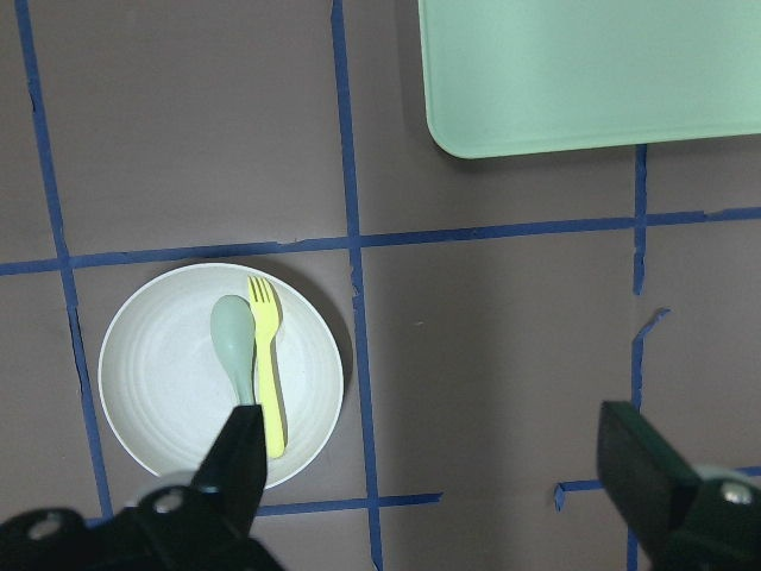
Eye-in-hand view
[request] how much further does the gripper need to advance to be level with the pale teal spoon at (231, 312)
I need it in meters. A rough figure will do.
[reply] 0.29 m.
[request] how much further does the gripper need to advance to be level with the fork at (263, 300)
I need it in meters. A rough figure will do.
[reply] 0.29 m.
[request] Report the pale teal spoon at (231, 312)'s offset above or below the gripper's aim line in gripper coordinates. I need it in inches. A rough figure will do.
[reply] 2 in down.
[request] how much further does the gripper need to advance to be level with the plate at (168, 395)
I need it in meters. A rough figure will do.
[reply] 0.30 m.
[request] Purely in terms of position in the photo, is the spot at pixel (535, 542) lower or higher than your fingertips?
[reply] Lower.
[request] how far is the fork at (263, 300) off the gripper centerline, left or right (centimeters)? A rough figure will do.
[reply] 12 cm to the left.
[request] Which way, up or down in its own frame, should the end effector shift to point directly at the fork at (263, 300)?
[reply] Down.
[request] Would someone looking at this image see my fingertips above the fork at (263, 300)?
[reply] No.
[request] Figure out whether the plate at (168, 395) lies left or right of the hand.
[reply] Left.
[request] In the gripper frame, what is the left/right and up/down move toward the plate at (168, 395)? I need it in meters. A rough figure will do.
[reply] 0.21 m to the left, 0.12 m down.
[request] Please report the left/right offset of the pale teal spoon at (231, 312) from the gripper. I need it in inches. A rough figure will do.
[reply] 6 in to the left.
